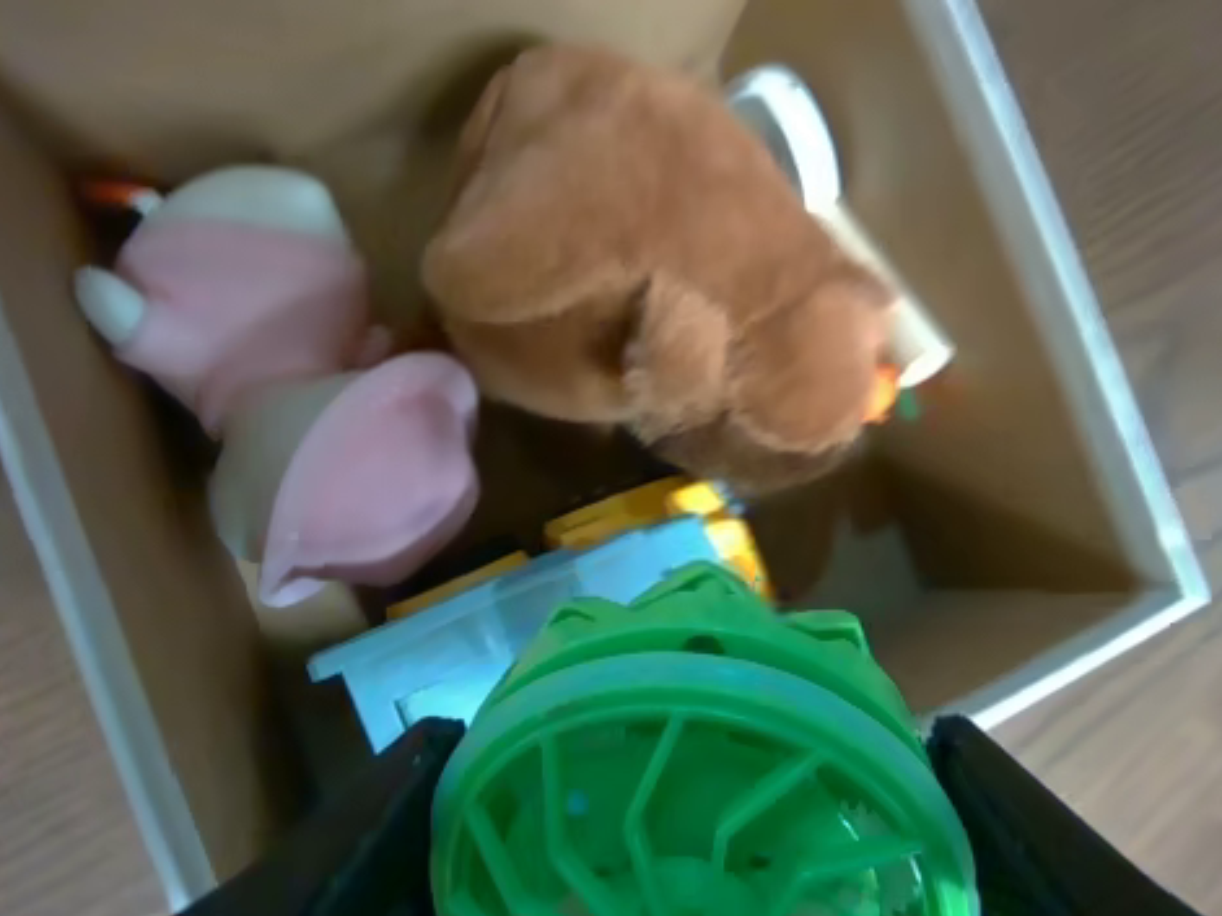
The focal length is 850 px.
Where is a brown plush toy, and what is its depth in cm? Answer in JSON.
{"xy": [657, 302], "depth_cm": 16.5}
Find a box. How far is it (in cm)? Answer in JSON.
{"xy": [992, 535], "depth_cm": 22.0}
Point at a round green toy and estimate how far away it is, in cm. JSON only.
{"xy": [686, 790], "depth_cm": 7.4}
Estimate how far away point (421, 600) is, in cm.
18.3
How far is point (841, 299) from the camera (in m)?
0.186
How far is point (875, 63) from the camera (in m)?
0.191
